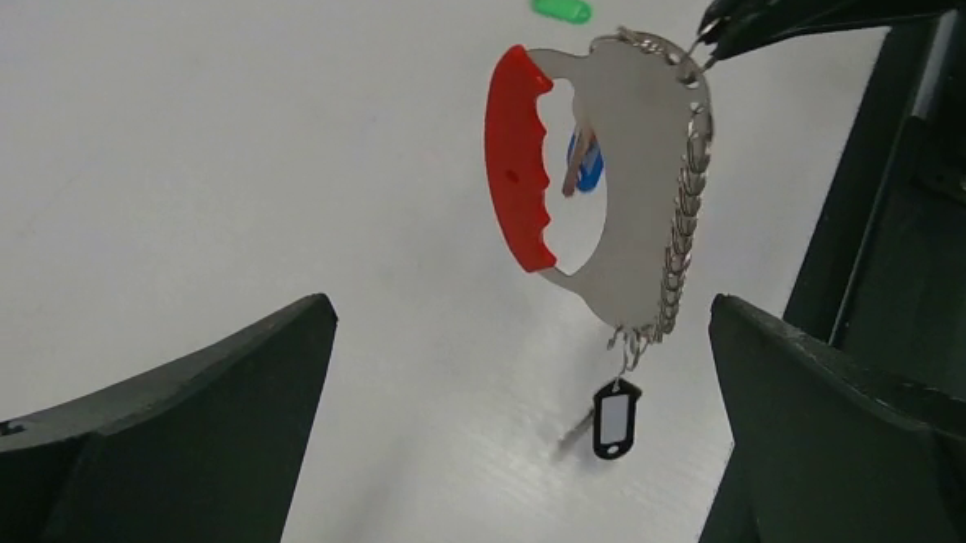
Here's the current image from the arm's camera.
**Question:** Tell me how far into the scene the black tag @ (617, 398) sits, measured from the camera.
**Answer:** 33.9 cm

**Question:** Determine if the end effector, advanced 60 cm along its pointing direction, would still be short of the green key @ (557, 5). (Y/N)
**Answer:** N

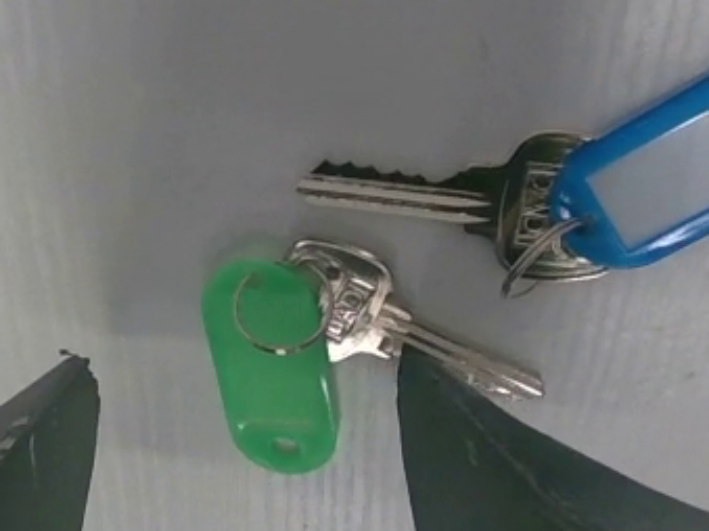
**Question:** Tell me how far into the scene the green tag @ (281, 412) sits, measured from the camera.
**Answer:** 16.5 cm

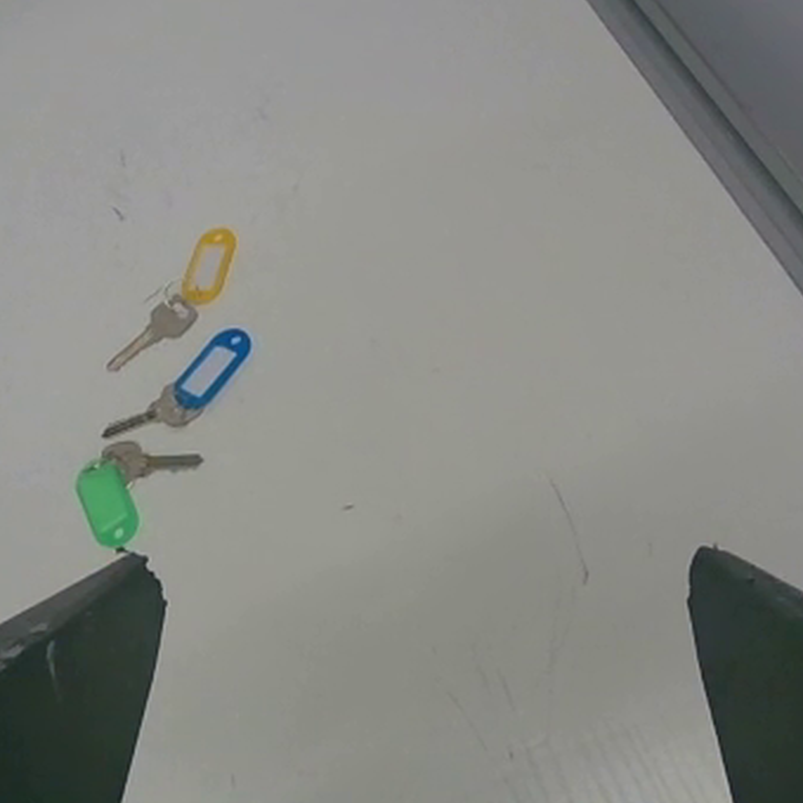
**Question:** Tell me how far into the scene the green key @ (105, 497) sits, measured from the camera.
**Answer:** 43.0 cm

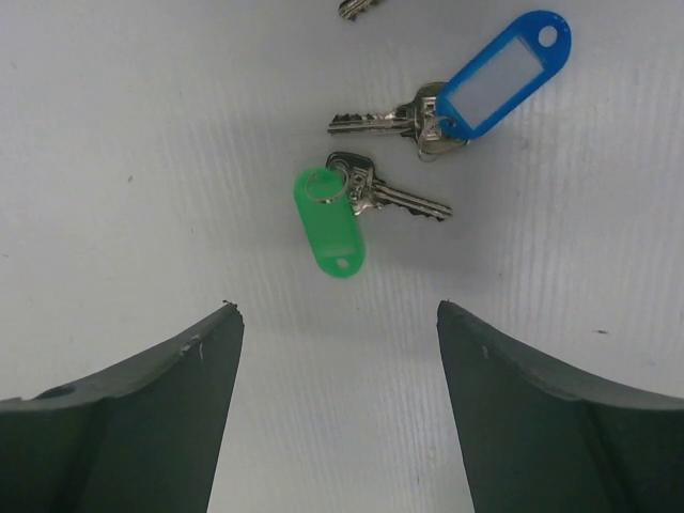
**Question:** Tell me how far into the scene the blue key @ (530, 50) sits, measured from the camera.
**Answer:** 13.9 cm

